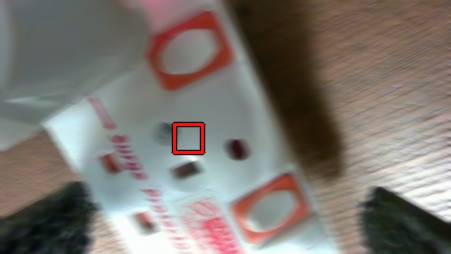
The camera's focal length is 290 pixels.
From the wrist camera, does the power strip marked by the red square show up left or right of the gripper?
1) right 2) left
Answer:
2)
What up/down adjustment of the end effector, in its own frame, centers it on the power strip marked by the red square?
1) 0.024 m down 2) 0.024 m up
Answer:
2)
